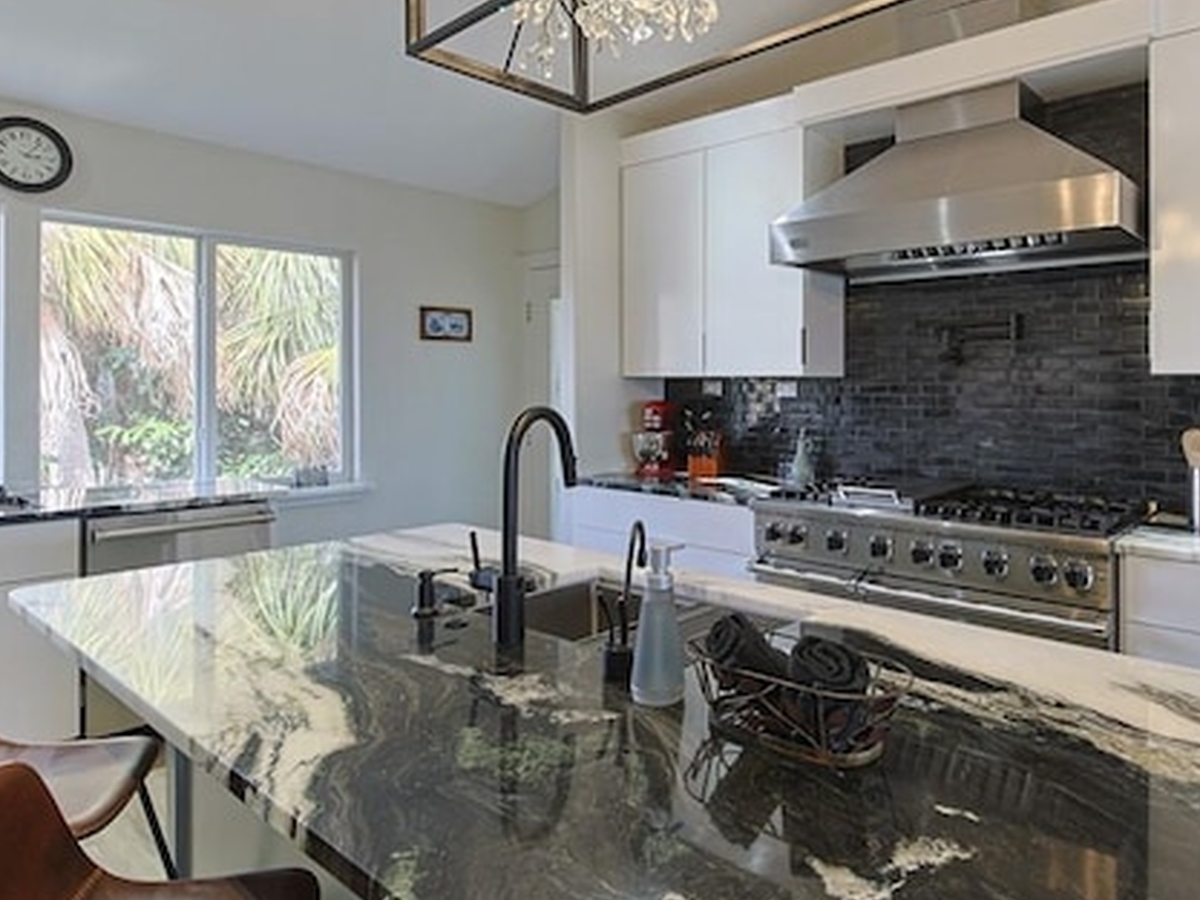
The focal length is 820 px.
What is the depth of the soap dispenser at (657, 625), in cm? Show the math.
Edges: (668, 545), (654, 708)
Actual size ~ 24.0 cm
Size in pixels = sqrt((668 - 654)**2 + (708 - 545)**2) = 164 px
Distance from the camera = focal length * actual size / size in pixels = 820 * 24.0 / 164 = 120.0 cm
